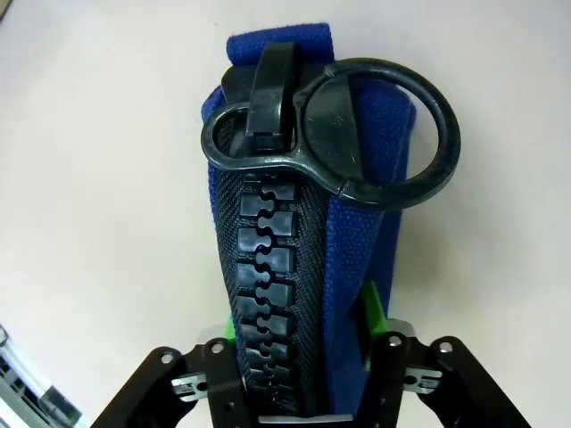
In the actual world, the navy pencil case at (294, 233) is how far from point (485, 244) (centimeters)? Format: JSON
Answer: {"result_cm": 13.1}
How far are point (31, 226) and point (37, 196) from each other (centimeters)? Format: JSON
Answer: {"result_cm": 2.9}
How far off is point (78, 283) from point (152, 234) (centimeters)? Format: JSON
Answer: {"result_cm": 8.6}
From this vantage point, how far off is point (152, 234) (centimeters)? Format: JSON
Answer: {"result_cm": 17.7}
